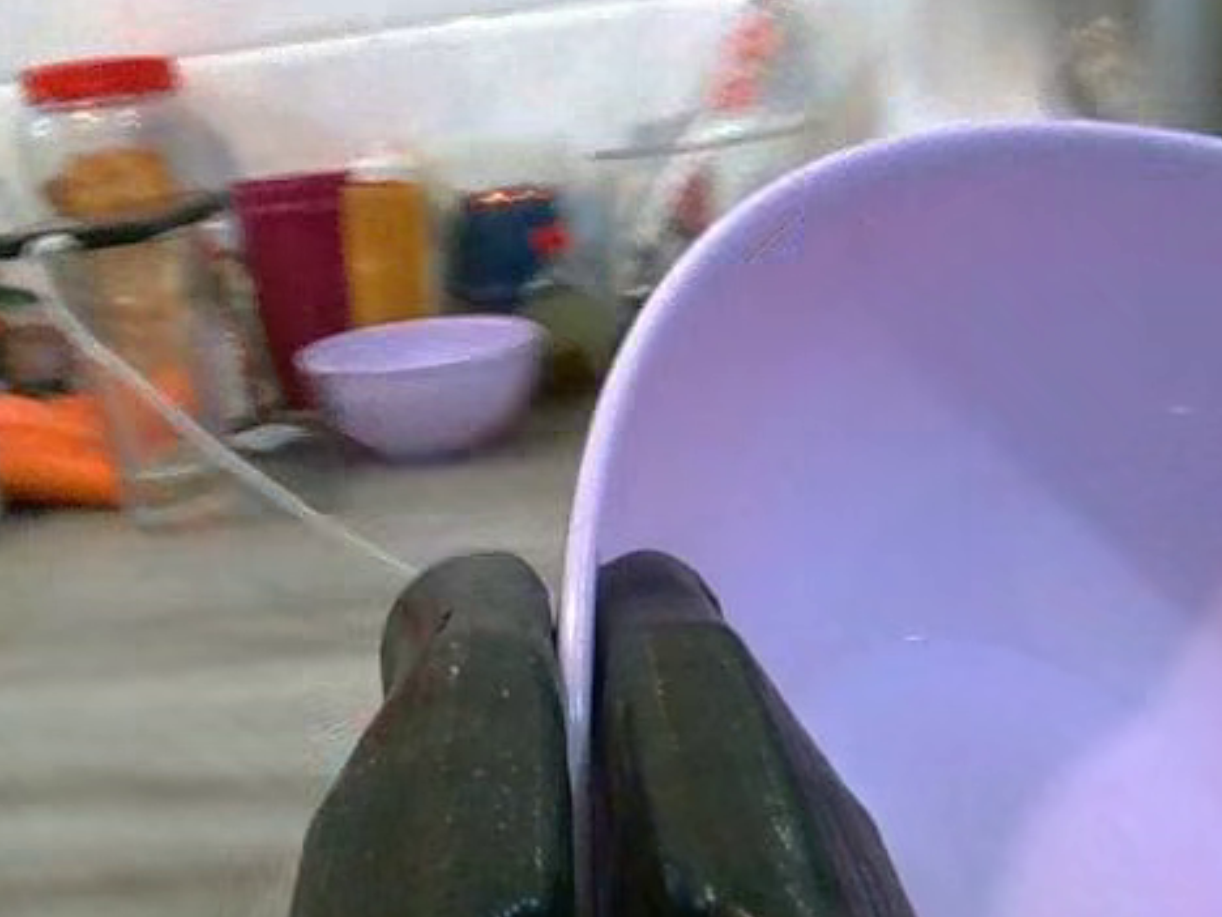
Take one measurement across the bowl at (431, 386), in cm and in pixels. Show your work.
Real span ≈ 12.7 cm
Opposite edges: (319, 401), (536, 374)
Span in pixels = √((536 - 319)² + (401 - 374)²) = 219 px
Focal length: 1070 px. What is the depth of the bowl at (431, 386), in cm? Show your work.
Distance from the camera = focal length × real span / span in pixels = 1070 × 12.7 / 219 = 62.1 cm
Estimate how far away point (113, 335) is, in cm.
49.5
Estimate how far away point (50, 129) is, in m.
0.726
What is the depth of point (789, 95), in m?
0.648
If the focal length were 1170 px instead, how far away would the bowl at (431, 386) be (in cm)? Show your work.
Distance from the camera = focal length × real span / span in pixels = 1170 × 12.7 / 219 = 67.8 cm
